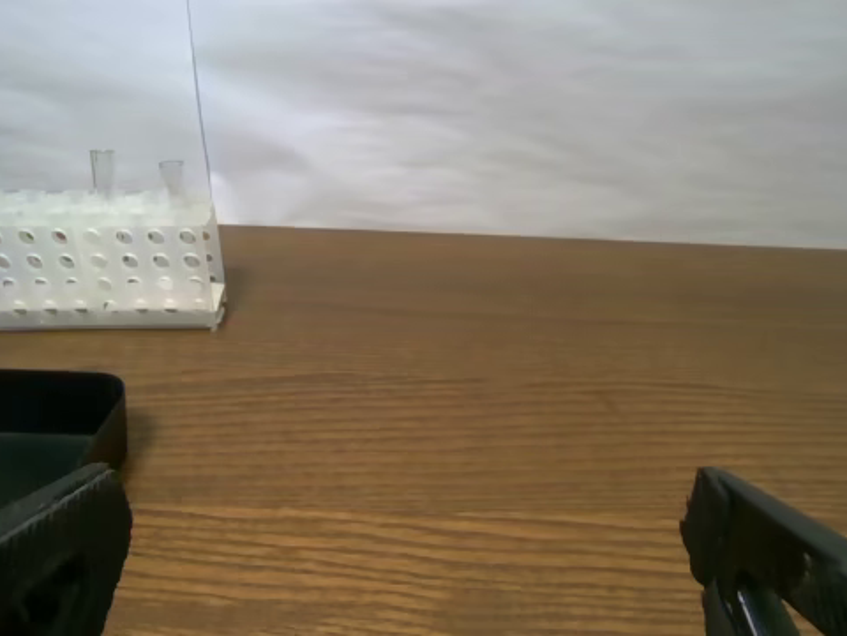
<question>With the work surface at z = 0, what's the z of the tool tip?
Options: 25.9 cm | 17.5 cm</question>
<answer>17.5 cm</answer>
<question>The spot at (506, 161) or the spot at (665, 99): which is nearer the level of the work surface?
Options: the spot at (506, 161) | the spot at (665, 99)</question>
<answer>the spot at (506, 161)</answer>
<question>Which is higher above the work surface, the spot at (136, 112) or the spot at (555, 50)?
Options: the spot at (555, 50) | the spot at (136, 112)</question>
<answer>the spot at (555, 50)</answer>
